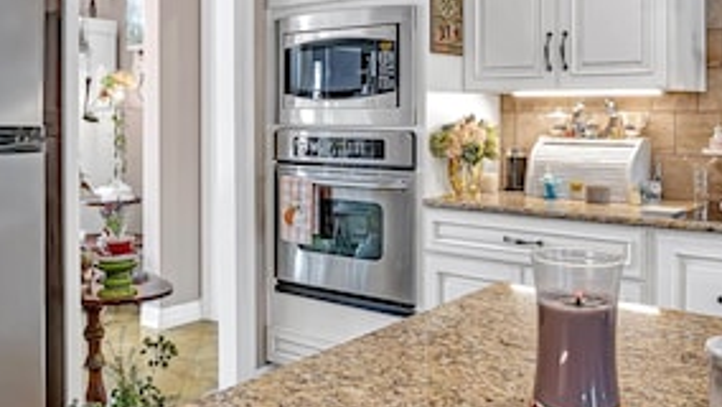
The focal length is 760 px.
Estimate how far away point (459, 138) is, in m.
3.16
